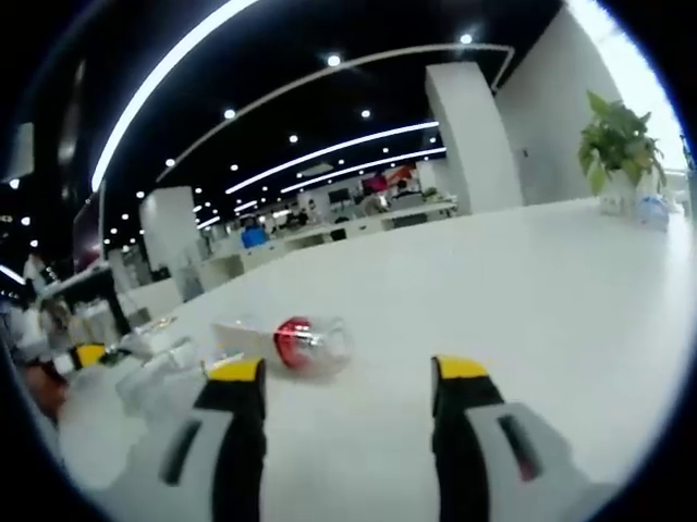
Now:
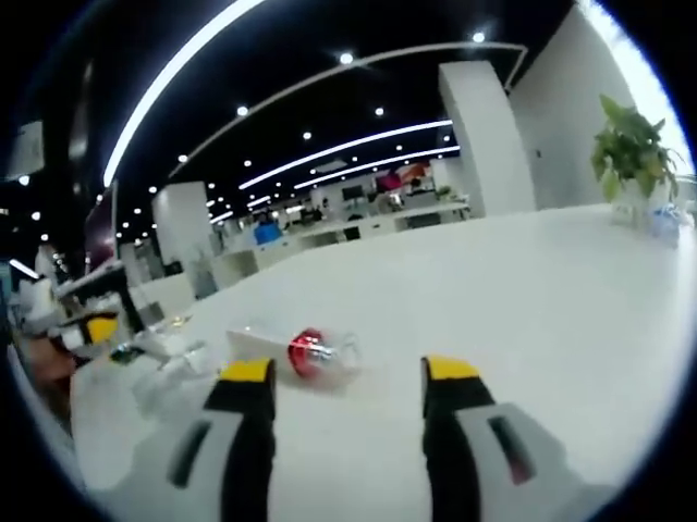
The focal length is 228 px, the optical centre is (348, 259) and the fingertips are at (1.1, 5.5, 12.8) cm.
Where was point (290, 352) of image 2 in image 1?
[276, 341]
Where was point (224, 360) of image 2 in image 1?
[210, 354]
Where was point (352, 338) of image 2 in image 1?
[339, 324]
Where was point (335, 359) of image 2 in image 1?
[323, 345]
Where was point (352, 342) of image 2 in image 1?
[339, 327]
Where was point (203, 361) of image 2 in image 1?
[187, 355]
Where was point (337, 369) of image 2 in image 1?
[325, 356]
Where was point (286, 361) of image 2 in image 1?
[273, 351]
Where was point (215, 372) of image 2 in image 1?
[198, 364]
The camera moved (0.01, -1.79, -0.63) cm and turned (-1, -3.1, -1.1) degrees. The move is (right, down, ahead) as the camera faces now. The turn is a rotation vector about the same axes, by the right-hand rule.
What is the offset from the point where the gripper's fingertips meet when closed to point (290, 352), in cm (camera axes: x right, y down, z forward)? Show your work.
Same point in image 1: (276, 341)
Lens distortion: too large to triangulate
Depth: about 17.6 cm
Right of the camera: about -4.9 cm
Down from the camera: about 7.9 cm
From the fingertips = (right, down, depth) - fingertips = (-4.9, 7.9, 17.6) - (1.1, 5.5, 12.8) = (-6.0, 2.4, 4.8) cm
Between the fingers? no
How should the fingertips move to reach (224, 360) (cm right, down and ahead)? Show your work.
Same point in image 1: (210, 354)
Lens distortion: too large to triangulate
Depth: about 23.3 cm
Right of the camera: about -15.4 cm
Down from the camera: about 12.6 cm
From the fingertips = (right, down, depth) - fingertips = (-15.4, 12.6, 23.3) - (1.1, 5.5, 12.8) = (-16.5, 7.1, 10.5) cm
Between the fingers? no
